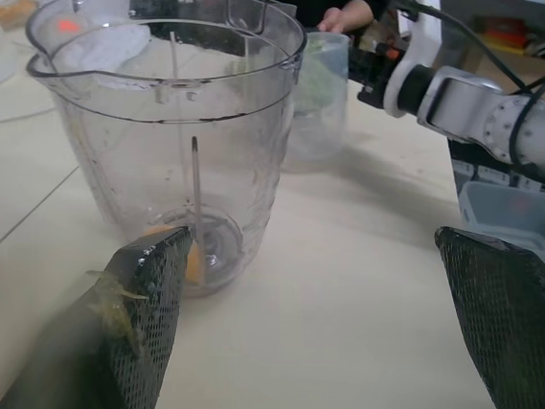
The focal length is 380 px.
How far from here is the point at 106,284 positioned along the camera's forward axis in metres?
0.06

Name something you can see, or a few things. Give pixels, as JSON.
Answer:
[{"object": "segment", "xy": [191, 262]}]

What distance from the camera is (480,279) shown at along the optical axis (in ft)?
0.26

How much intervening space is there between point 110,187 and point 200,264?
0.267ft

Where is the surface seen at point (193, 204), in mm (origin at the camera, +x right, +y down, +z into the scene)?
(-40, 0, 192)

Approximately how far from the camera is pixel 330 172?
16.02 inches

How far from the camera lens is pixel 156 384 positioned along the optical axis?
0.07m

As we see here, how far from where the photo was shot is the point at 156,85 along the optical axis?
13.5cm

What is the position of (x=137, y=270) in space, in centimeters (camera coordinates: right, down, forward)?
(-2.4, 1.2, 6.7)

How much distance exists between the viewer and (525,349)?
2.51 inches

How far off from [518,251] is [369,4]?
101.6 cm

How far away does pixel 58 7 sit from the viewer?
0.569 feet

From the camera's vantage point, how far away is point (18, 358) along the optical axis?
223mm

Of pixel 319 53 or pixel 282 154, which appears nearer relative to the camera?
pixel 282 154

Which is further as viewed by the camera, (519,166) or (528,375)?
(519,166)

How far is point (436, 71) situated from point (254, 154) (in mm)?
264

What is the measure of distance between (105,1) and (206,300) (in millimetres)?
198

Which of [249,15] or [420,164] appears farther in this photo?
[420,164]
